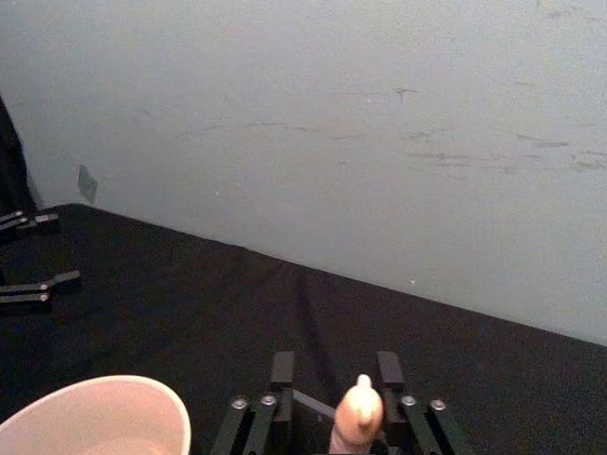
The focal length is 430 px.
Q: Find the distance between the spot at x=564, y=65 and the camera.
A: The depth is 12.4 inches.
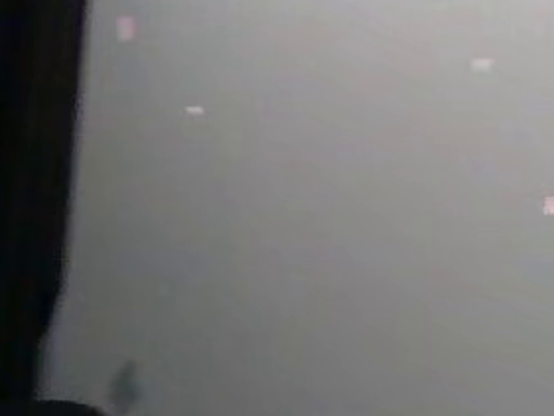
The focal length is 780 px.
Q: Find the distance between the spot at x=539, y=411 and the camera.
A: The depth is 18.8 inches.
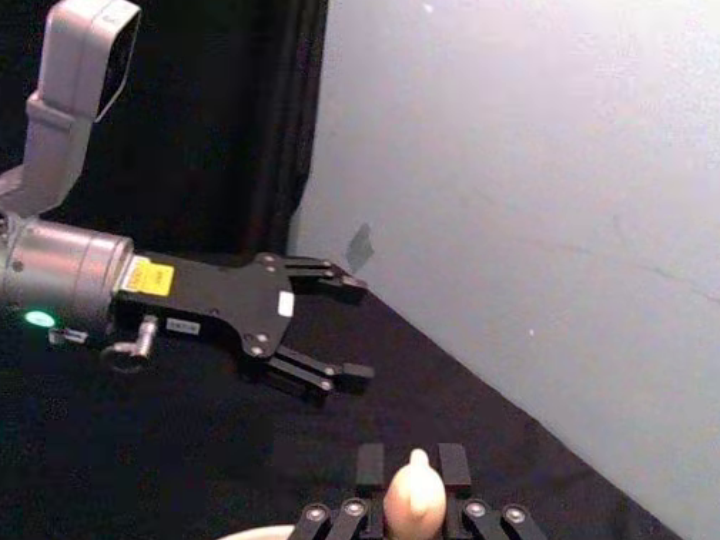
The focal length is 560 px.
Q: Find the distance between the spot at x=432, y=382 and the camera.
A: The depth is 22.1 inches.
